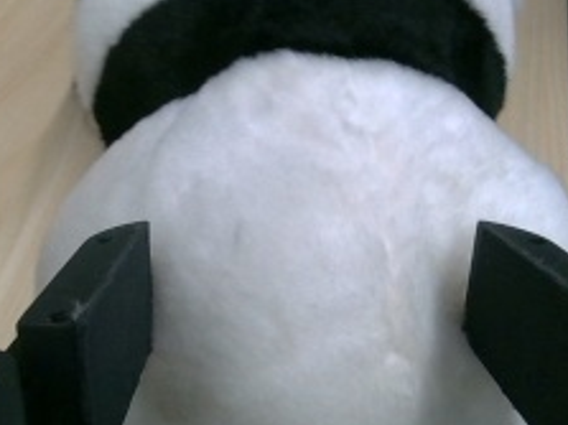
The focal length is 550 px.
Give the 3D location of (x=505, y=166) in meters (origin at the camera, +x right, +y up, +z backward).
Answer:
(0.044, 0.009, -0.112)

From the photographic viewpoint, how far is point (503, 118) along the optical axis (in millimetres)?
279

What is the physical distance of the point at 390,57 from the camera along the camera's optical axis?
13.7cm

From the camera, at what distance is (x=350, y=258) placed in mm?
95

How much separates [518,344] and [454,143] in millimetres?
42

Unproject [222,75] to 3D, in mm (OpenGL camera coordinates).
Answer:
(-15, 34, -135)

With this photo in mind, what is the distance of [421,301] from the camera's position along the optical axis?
9.7 centimetres

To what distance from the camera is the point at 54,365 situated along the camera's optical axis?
65mm

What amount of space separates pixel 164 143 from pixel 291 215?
34 millimetres

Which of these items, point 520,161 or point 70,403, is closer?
point 70,403

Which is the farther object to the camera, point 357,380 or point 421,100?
point 421,100

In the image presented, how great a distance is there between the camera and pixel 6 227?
213 mm

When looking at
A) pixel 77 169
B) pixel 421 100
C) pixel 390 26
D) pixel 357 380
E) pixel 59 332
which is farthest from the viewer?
pixel 77 169

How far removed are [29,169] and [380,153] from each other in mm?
177

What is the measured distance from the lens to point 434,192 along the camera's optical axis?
0.103 metres

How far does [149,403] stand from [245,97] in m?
0.070

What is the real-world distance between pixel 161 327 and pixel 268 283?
21 mm

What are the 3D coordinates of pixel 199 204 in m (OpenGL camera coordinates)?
(-0.015, 0.001, -0.099)

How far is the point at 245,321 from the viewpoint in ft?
0.303

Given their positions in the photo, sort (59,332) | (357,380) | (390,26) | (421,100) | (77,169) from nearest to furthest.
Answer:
(59,332)
(357,380)
(421,100)
(390,26)
(77,169)

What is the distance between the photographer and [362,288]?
0.094 m

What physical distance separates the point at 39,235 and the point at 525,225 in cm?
17.8
